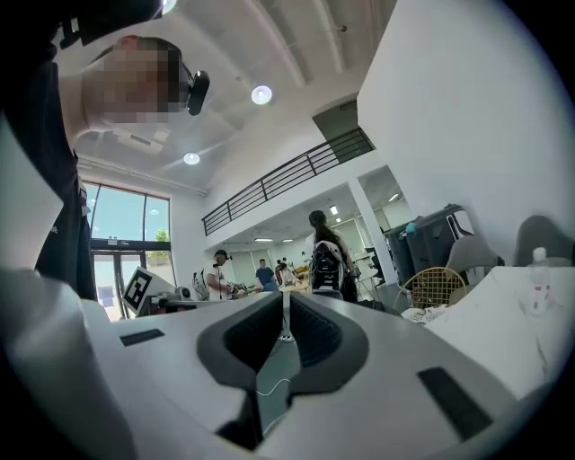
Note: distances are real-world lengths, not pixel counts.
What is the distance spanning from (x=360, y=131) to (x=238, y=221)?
4371 mm

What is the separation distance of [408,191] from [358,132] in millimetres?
2082

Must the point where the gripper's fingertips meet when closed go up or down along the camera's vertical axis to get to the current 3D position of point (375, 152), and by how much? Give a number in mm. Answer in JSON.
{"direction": "up", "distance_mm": 1781}

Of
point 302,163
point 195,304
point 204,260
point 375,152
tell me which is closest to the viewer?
point 195,304

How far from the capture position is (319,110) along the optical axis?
339.4 cm

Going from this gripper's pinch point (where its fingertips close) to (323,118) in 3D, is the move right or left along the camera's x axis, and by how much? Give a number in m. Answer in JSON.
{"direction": "right", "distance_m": 1.113}

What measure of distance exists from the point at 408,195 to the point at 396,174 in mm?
492

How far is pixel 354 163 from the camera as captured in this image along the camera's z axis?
2.794 meters

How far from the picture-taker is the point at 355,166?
2.786 meters

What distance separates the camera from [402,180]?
82.10 inches

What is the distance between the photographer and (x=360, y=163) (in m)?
2.734

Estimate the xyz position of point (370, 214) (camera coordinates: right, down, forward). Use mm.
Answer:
(1729, -270, 2628)

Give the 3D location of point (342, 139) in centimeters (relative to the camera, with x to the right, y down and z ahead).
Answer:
(142.5, -232.8, 311.5)

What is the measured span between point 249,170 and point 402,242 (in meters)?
4.477

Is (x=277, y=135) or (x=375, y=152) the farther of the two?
(x=277, y=135)

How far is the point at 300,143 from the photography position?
3583mm

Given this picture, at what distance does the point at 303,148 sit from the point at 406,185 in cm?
276.6

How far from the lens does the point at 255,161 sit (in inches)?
163.01

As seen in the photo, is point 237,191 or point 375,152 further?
point 237,191

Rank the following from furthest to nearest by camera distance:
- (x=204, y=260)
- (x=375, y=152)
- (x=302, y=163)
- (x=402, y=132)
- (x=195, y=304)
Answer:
(x=204, y=260)
(x=302, y=163)
(x=375, y=152)
(x=402, y=132)
(x=195, y=304)

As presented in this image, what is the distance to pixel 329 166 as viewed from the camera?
3.208 m

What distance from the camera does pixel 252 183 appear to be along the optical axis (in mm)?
4099

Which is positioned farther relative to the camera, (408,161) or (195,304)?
(408,161)

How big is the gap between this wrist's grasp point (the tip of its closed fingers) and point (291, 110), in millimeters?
5105

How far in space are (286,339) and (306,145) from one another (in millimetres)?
4401

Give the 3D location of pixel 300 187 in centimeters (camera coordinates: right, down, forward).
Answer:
(28.4, -100.0, 333.1)

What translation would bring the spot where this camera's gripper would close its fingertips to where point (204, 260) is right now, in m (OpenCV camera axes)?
(-3.014, 1.129, 4.193)
